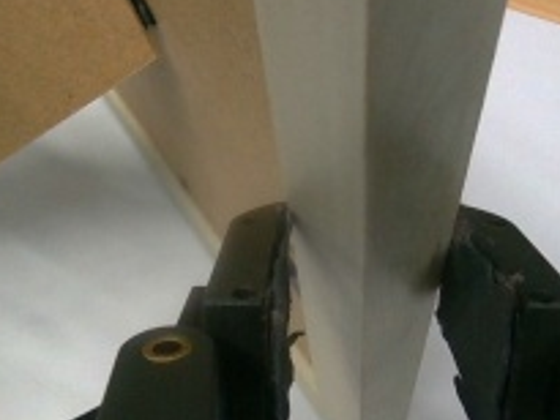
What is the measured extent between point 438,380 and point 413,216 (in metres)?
0.141

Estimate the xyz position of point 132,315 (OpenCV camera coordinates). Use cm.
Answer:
(-5.8, 4.1, 23.4)

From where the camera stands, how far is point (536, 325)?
0.071m

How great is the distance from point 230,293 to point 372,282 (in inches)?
0.96

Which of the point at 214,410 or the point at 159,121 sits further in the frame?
the point at 159,121

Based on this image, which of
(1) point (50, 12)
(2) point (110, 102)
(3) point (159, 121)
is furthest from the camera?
(2) point (110, 102)

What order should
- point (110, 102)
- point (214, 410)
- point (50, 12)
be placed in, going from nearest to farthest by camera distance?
point (214, 410), point (50, 12), point (110, 102)

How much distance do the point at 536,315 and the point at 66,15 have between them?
0.156 m

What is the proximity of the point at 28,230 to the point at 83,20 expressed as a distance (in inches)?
4.77

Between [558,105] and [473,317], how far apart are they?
232mm

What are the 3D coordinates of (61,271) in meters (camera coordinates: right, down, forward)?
(-0.091, 0.026, 0.250)

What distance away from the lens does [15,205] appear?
0.897 feet

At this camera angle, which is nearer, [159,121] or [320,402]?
[320,402]

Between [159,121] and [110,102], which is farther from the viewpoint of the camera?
[110,102]

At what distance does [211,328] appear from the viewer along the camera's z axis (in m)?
0.074

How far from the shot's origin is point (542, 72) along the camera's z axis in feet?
0.973

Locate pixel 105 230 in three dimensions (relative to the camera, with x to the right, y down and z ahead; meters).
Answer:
(-0.076, 0.009, 0.261)

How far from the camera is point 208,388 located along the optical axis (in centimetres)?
6.4

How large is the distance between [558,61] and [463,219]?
9.66 inches

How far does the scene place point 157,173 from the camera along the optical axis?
27.7cm

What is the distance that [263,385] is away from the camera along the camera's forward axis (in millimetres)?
76

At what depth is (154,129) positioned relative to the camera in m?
0.262

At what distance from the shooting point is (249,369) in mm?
75
